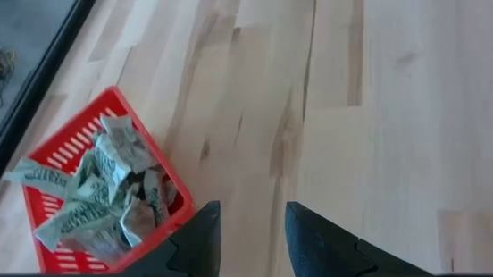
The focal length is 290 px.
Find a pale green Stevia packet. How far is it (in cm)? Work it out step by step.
Pixel: (33, 174)
Opposite edges: (35, 187), (42, 165)
Size in the image = sqrt((42 - 35)**2 + (187 - 165)**2) = 23 px
Actual size ~ 2.0 cm
Depth = focal length * actual size / size in the image = 290 * 2.0 / 23 = 25.2 cm
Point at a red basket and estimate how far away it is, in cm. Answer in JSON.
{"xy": [59, 153], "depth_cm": 26.4}
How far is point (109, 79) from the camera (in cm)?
36.2
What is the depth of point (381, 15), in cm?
25.4
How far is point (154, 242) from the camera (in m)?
0.176
